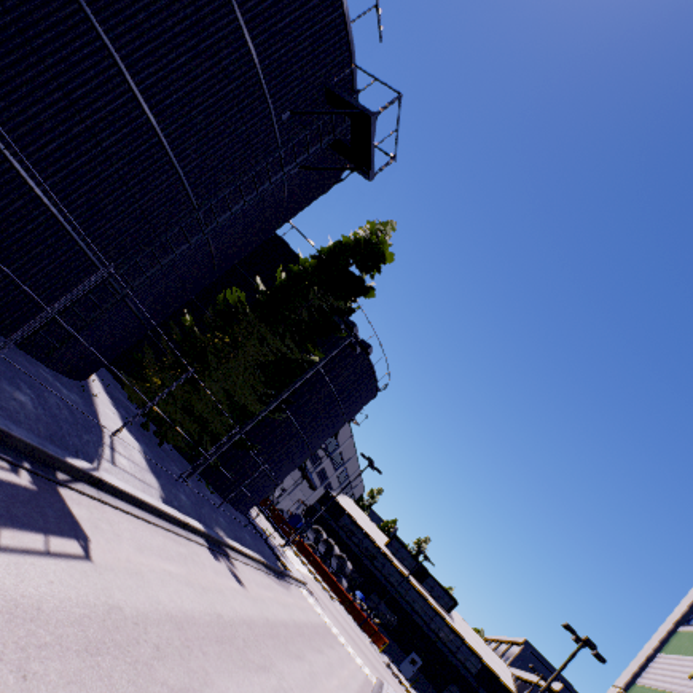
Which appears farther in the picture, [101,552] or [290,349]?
[290,349]

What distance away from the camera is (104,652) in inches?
228

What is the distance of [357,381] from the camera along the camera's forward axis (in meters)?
32.3

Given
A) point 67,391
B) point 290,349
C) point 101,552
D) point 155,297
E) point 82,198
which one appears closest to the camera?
point 101,552

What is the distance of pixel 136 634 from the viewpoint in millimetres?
6876

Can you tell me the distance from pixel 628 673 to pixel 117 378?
85.5 ft

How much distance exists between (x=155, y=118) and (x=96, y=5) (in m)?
2.36

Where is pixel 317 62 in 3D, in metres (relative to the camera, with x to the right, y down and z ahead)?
(-0.87, -7.74, 14.13)

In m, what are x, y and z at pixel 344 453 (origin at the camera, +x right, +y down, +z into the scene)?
(-0.64, 15.33, 72.78)

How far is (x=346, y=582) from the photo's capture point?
2385 inches

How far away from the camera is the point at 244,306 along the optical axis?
23824mm

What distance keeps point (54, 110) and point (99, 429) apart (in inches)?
326

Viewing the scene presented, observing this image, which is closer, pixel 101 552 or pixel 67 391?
pixel 101 552

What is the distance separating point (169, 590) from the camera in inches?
375

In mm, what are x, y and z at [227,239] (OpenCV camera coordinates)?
(-3957, -3444, 16298)

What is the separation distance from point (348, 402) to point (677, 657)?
19560 mm

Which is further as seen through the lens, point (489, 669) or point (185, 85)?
point (489, 669)

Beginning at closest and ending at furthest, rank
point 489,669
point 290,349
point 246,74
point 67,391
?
1. point 246,74
2. point 67,391
3. point 290,349
4. point 489,669

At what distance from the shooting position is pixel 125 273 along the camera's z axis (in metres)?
13.6

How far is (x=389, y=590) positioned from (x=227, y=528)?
45.9 m

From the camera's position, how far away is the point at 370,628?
2051 inches

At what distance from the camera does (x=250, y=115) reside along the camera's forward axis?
13519 mm

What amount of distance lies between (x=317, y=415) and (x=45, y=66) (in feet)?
78.4
